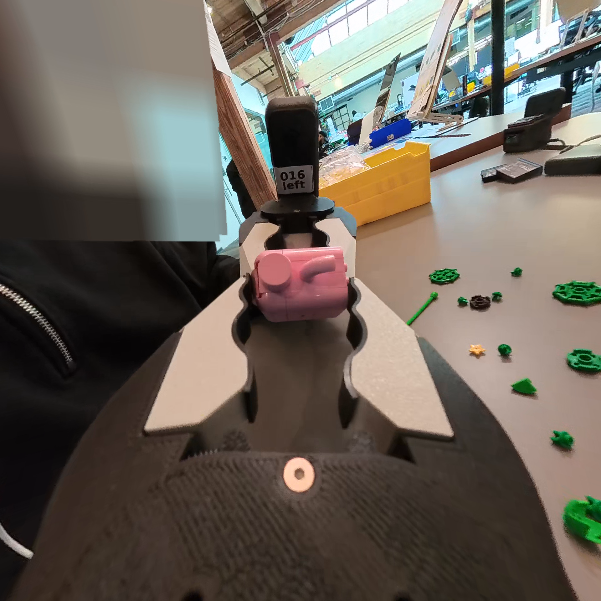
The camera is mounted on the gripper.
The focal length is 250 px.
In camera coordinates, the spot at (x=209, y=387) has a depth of 2.8 inches.
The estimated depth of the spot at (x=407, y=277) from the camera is 12.3 inches.
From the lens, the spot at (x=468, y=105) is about 143.9 inches away.
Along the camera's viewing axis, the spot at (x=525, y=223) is 12.2 inches out.
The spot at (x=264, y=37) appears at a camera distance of 183.3 inches.
